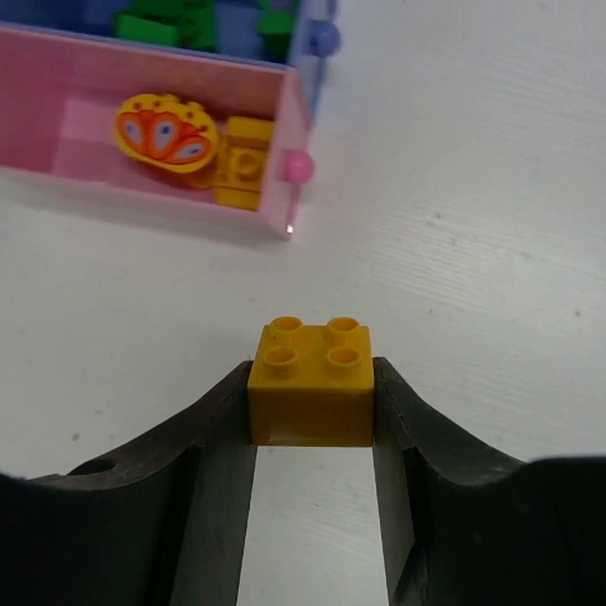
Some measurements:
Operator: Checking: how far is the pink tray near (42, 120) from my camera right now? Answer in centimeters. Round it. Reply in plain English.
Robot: 30 cm from the camera.
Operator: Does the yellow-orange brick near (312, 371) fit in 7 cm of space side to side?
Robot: Yes.
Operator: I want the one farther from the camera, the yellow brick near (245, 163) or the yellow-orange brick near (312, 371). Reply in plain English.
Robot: The yellow brick.
